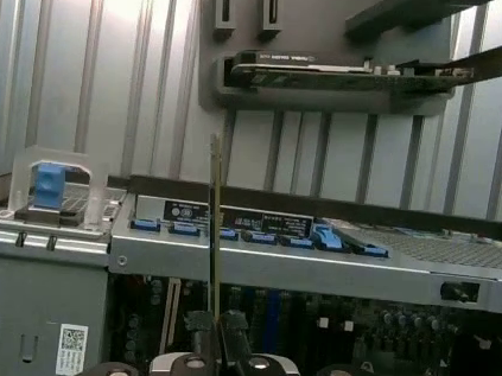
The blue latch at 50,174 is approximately 1.4cm in width.
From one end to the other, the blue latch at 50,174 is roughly 2.2cm.
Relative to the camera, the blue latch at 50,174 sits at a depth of 21.9cm.
